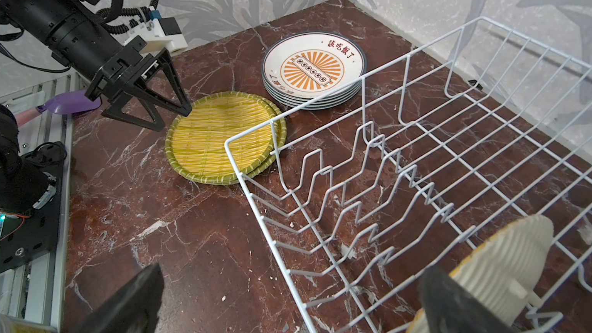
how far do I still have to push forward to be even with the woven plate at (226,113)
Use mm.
~363 mm
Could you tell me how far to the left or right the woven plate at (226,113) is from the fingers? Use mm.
left by 115 mm
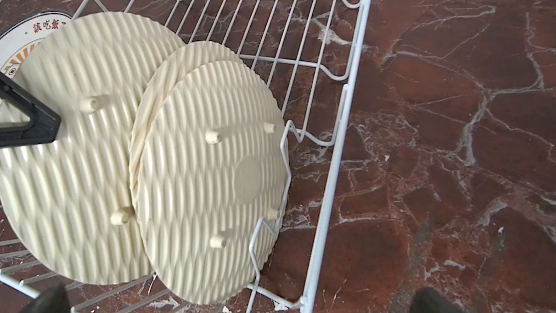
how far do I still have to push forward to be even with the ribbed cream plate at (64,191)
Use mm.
~96 mm
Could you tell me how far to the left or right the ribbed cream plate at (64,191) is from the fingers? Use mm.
left by 102 mm
